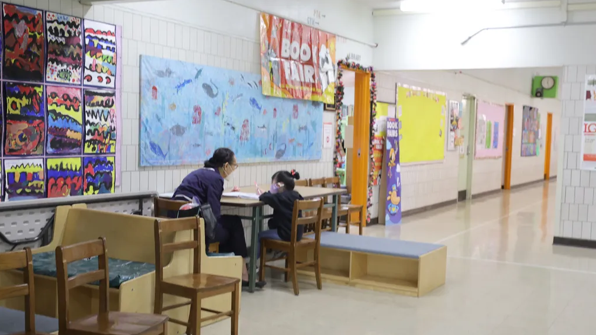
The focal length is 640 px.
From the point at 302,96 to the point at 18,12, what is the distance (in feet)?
13.1

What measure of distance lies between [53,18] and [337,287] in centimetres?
335

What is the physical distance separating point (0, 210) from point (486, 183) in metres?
12.5

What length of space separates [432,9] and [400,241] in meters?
4.26

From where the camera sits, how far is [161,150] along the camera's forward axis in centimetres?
586

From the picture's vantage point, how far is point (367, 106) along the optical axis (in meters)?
9.34

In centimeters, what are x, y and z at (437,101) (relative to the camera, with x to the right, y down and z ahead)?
(253, -120, 1168)

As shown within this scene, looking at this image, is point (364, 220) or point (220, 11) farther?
point (364, 220)

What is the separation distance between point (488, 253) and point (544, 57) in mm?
2830

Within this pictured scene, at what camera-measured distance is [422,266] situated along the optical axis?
5658 mm

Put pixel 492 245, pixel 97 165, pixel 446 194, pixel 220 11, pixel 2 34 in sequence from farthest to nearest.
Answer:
pixel 446 194
pixel 492 245
pixel 220 11
pixel 97 165
pixel 2 34

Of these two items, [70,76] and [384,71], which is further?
[384,71]

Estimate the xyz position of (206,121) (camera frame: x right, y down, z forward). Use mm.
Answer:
(-920, -466, 6406)

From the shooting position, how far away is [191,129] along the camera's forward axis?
6218mm

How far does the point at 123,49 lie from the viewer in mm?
5440

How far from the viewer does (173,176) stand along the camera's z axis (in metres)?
6.06

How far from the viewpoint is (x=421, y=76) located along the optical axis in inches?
434

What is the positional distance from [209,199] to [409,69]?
523 centimetres

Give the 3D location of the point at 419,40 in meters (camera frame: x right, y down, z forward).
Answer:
(1.77, -1.86, 9.36)

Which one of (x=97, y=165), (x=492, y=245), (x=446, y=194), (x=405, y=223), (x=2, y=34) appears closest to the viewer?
(x=2, y=34)

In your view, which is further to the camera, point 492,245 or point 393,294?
point 492,245

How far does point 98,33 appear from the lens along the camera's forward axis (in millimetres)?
5165

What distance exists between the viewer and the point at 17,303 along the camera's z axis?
4.38 m
